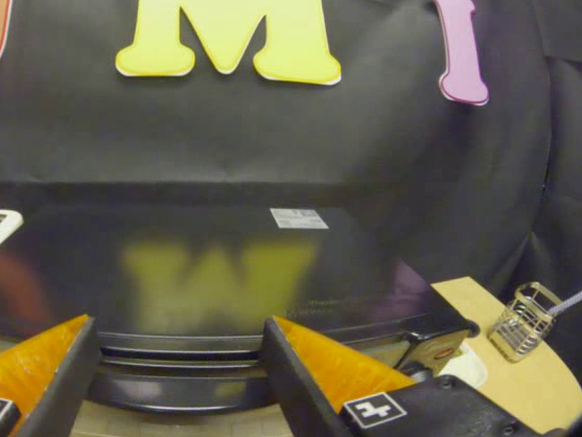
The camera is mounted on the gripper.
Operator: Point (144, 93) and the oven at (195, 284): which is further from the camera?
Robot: Between point (144, 93) and the oven at (195, 284), the one lying at greater depth is point (144, 93).
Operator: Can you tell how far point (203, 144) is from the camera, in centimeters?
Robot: The range from the camera to point (203, 144) is 47.7 centimeters.
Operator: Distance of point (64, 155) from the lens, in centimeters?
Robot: Point (64, 155) appears at a camera distance of 40.3 centimeters.
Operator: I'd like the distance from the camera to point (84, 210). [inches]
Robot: Measured from the camera, point (84, 210) is 10.8 inches away.
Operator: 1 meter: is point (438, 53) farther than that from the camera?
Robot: Nope.
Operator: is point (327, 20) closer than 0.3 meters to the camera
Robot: Nope.
